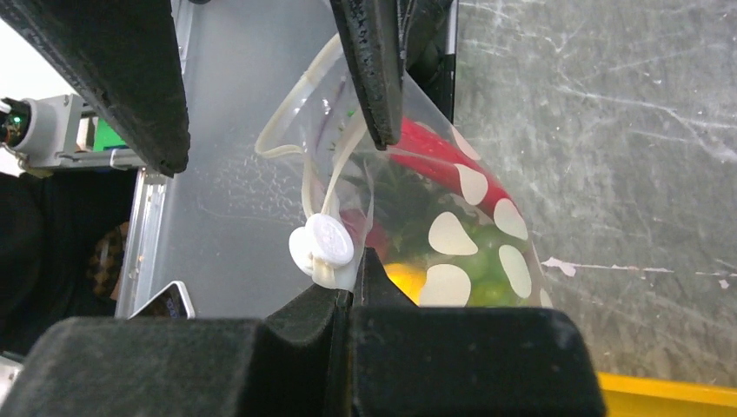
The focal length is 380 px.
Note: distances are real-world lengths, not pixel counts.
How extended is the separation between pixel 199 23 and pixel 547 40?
2.013ft

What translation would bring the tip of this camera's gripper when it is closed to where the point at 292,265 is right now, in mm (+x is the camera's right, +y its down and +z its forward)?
(-110, 63, 377)

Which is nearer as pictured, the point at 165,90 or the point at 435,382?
the point at 435,382

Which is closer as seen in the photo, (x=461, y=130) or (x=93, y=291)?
(x=461, y=130)

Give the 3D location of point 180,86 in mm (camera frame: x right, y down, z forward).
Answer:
(-59, -37, 114)

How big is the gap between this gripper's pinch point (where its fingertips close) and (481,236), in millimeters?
75

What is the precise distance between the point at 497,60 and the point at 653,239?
26.1 cm

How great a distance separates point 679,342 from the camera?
0.34 meters

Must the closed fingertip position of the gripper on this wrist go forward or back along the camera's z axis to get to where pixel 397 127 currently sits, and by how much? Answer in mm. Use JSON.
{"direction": "back", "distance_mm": 58}

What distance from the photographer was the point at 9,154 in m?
0.77

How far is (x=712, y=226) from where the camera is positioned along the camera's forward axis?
0.35 m

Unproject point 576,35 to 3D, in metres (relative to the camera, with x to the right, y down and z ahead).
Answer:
(0.229, -0.195, 0.425)

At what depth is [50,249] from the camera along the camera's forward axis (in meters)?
0.83

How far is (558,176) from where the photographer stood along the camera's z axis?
1.343 ft

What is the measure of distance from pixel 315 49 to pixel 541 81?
1.080ft

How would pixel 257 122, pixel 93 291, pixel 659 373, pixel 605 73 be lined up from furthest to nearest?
pixel 93 291
pixel 257 122
pixel 605 73
pixel 659 373

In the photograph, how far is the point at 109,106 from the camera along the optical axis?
93 millimetres

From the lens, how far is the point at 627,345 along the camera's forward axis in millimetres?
360

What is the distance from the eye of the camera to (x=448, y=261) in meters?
0.18

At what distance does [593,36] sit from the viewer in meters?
0.42

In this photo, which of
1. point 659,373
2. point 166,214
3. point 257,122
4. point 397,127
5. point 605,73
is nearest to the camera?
point 397,127

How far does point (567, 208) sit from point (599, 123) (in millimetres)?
98

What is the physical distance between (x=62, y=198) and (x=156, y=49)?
990mm

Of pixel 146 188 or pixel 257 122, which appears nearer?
pixel 257 122

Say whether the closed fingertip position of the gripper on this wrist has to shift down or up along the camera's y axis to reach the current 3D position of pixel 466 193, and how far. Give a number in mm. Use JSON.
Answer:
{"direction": "up", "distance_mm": 26}

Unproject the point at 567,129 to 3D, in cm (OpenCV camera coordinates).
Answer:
(21.2, -8.5, 41.3)

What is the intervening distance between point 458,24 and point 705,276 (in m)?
0.39
